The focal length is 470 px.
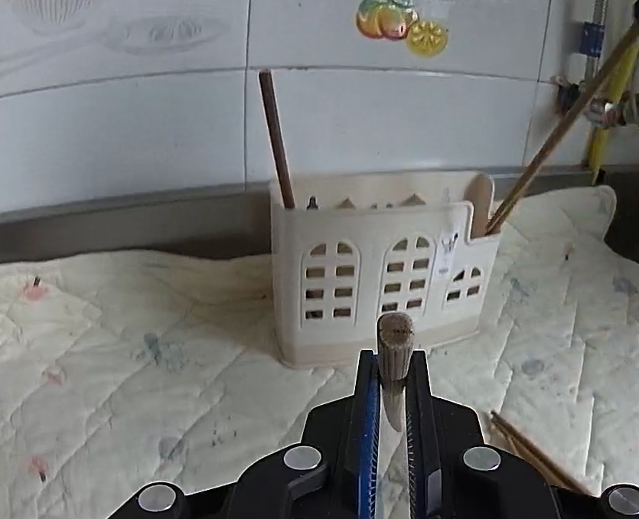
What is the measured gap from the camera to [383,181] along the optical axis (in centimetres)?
39.2

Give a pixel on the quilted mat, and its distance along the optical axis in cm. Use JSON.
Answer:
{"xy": [124, 364], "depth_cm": 37.8}

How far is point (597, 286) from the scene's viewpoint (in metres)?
0.499

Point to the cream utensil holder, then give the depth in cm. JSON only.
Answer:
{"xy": [383, 272], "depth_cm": 35.9}

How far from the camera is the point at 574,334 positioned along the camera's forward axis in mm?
424

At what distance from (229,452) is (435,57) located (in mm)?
403

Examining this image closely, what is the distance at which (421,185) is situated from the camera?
0.403m

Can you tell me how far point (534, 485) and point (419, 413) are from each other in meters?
0.031

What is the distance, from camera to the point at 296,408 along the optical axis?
34.9cm

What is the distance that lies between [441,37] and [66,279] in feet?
1.409

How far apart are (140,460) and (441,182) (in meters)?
0.336

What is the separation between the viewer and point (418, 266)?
365mm

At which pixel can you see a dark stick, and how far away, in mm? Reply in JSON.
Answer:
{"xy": [275, 142], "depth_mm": 284}

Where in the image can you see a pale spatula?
[482,200]

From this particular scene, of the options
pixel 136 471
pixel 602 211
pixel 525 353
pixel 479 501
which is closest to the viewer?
pixel 479 501

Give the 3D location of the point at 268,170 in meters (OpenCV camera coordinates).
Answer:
(-0.050, -0.085, 0.446)

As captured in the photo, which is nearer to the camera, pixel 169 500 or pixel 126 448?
pixel 169 500

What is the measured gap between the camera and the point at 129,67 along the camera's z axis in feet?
1.179

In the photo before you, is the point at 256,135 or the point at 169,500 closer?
the point at 169,500

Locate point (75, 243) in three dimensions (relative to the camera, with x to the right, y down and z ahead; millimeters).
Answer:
(-228, -13, 396)

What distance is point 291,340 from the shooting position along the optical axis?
380 millimetres

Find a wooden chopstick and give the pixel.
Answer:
[393, 344]
